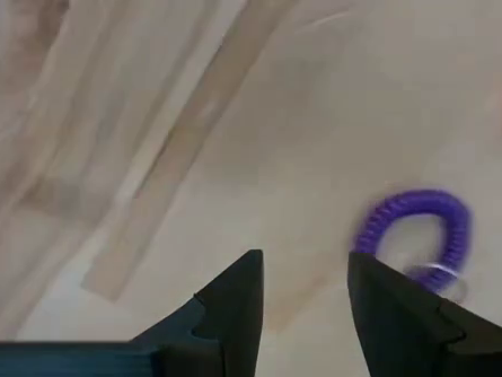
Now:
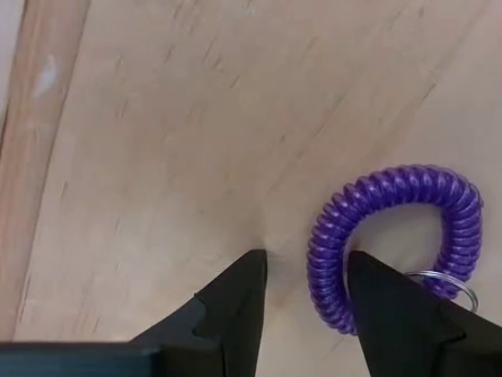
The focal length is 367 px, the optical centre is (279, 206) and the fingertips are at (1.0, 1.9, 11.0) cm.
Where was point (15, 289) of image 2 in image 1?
[136, 253]
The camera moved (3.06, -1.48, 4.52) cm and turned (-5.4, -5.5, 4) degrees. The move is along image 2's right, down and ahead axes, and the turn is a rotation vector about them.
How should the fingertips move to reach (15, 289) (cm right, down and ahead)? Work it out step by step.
Match in image 1: (136, 253)
Lens distortion: small
With the camera's turn undone = (136, 253) rotated by (5.4, 5.5, -4) degrees = (179, 225)
Shift in x = 179 − 15 = 164 px
Pixels from centre = 179 − 279 = -100 px
Depth = (focal length × move right − pixels from centre × move ahead) / shift = (367 × 3.06 − (-100) × 4.52) / 164 = (1123.02 − (-452)) / 164 = 1575.02 / 164 = 9.6 cm
Right of the camera = (x − centre x) × depth / focal length = (15 − 279) × 9.6 / 367 = -6.9 cm
Down from the camera = (y − centre y) × depth / focal length = (289 − 206) × 9.6 / 367 = 2.2 cm
Offset = (right, down, depth) − fingertips = (-6.9, 2.2, 9.6) − (1.0, 1.9, 11.0) = (-7.9, 0.3, -1.4) cm
Is that point where the fingertips would close? no
